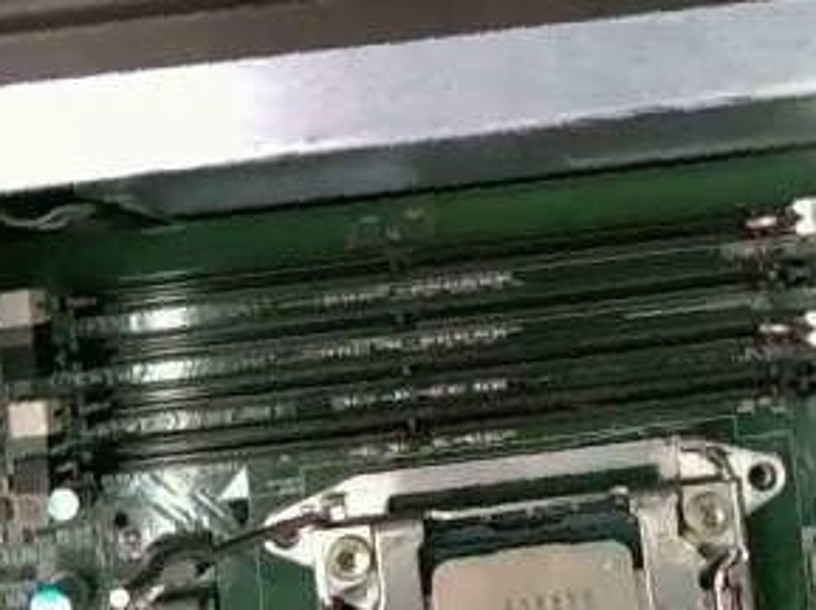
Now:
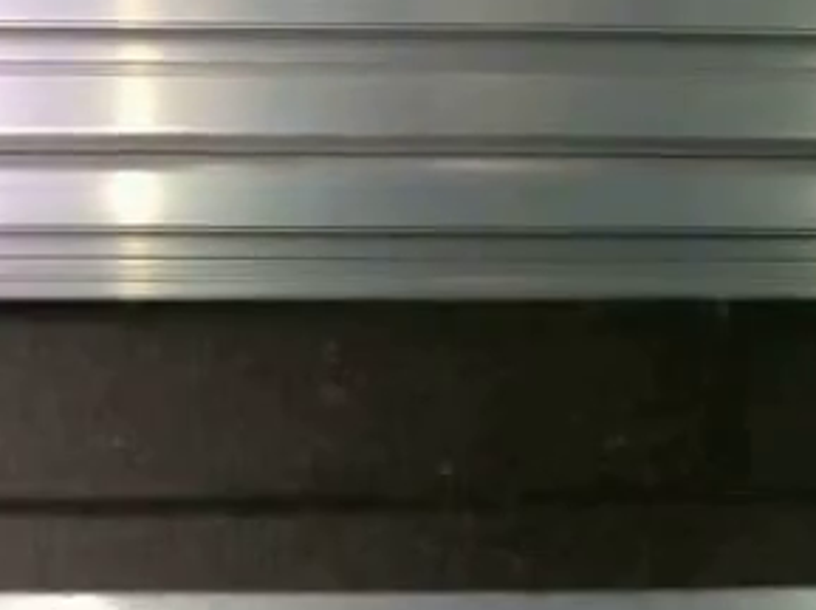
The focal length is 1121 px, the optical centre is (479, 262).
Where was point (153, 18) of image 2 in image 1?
out of view
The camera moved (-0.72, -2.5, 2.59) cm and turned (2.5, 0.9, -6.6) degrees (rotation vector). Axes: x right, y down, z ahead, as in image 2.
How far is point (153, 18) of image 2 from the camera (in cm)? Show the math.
Same point in image 1: out of view, so can't triangulate
Depth ≈ 22.3 cm
